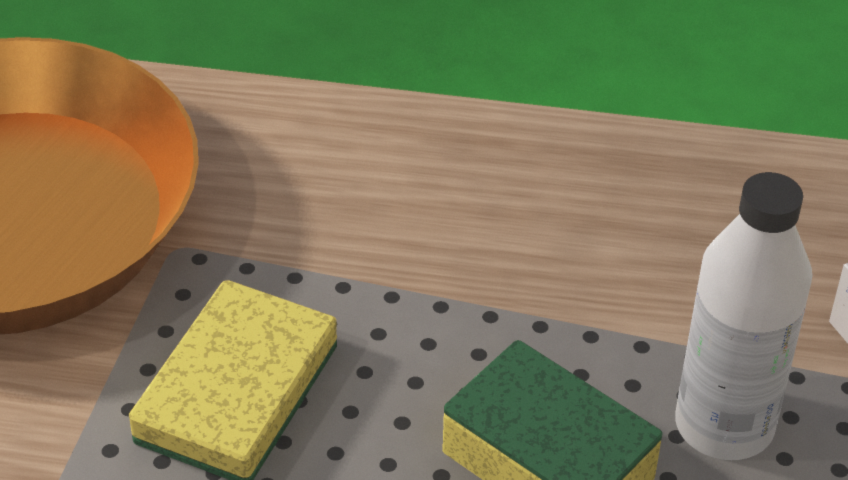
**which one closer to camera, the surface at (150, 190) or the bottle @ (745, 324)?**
The bottle @ (745, 324).

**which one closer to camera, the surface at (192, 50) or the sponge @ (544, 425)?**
The sponge @ (544, 425).

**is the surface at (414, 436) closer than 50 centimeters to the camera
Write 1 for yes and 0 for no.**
0

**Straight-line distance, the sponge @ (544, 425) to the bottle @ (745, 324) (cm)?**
12.2 centimeters.

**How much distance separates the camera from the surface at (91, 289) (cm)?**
106.7 centimeters.

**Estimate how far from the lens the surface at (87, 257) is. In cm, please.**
113.5 centimeters.

